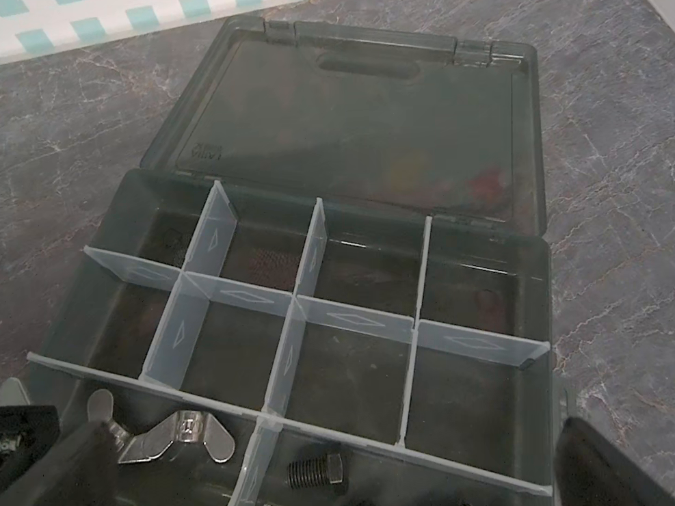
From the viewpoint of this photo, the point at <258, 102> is 412 mm away.
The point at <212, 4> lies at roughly 501 mm from the camera.
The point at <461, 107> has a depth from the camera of 395 mm.
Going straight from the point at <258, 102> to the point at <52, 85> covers 220 mm.
